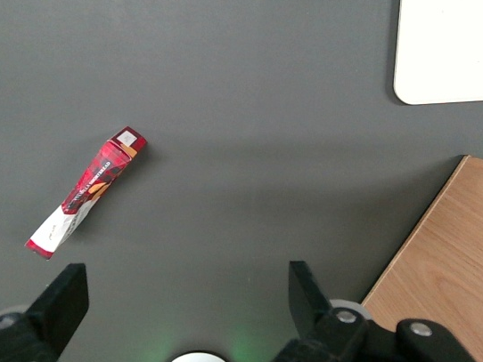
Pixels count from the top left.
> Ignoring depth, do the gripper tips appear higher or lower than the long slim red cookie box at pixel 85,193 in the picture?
In the picture, the gripper tips appear lower than the long slim red cookie box at pixel 85,193.
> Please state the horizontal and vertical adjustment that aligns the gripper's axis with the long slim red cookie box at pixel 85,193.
It's 15.8cm to the left and 5.2cm down in the gripper's frame.
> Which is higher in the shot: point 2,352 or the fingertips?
The fingertips are higher in the shot.
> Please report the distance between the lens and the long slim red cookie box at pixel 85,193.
Close to 47.3cm.
